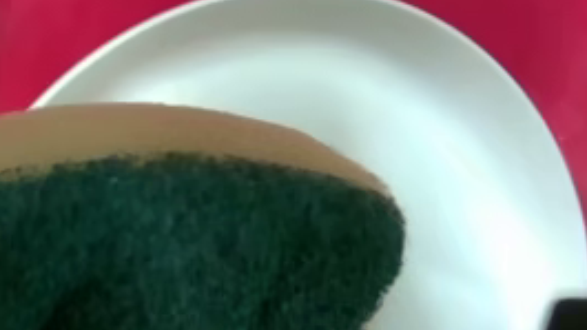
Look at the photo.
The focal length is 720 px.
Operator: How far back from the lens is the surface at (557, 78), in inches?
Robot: It's 9.4 in away.
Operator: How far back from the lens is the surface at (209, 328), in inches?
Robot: It's 2.9 in away.
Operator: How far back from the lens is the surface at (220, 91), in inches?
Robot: It's 7.1 in away.
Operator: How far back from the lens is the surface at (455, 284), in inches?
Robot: It's 8.8 in away.
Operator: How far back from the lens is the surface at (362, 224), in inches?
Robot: It's 3.3 in away.
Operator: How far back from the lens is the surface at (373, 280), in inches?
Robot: It's 3.4 in away.
